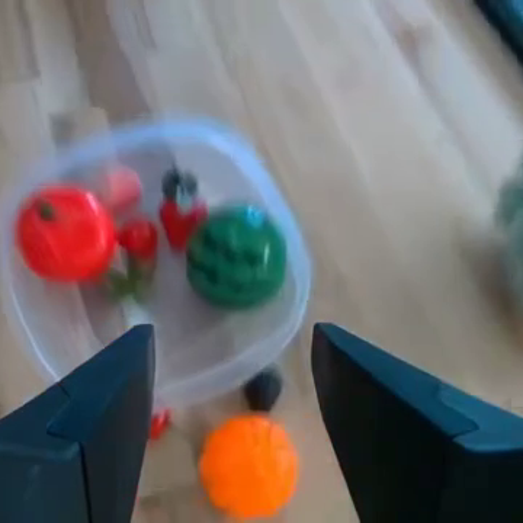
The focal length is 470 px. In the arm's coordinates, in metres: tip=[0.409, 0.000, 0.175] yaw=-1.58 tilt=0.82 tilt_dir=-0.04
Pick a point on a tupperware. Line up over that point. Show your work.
Tupperware: pixel (281, 342)
Where the gripper would land: (204, 436)
Gap right in the image ≈ 0.049 m
Gap up in the image ≈ 0.056 m
Image right, in the arm's axes = (cos(yaw), sin(yaw)) = (cos(-1.58), sin(-1.58)) = (-0.009, -1.000)
Image up, in the arm's axes = (-sin(yaw), cos(yaw)) = (1.000, -0.009)
Move = gap right * image right + gap up * image up = 0.049 * (-0.009, -1.000) + 0.056 * (1.000, -0.009) = (0.056, -0.050) m
Goal = tip + move = (0.409, 0.000) + (0.056, -0.050) = (0.465, -0.050) m
Length of the move = sqrt(0.056^2 + (-0.050)^2) = 0.075 m
Lined up before moving (within 0.02 m)? 0.075 >= 0.02, so no
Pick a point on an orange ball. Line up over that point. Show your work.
Orange ball: pixel (250, 464)
Where the gripper would land: (204, 436)
Gap right in the image ≈ 0.022 m
Gap up in the image ≈ -0.018 m
Image right, in the arm's axes = (cos(yaw), sin(yaw)) = (cos(-1.58), sin(-1.58)) = (-0.009, -1.000)
Image up, in the arm's axes = (-sin(yaw), cos(yaw)) = (1.000, -0.009)
Move = gap right * image right + gap up * image up = 0.022 * (-0.009, -1.000) + (-0.018) * (1.000, -0.009) = (-0.018, -0.022) m
Goal = tip + move = (0.409, 0.000) + (-0.018, -0.022) = (0.391, -0.022) m
Length of the move = sqrt((-0.018)^2 + (-0.022)^2) = 0.028 m
Lined up before moving (within 0.02 m)? 0.028 >= 0.02, so no
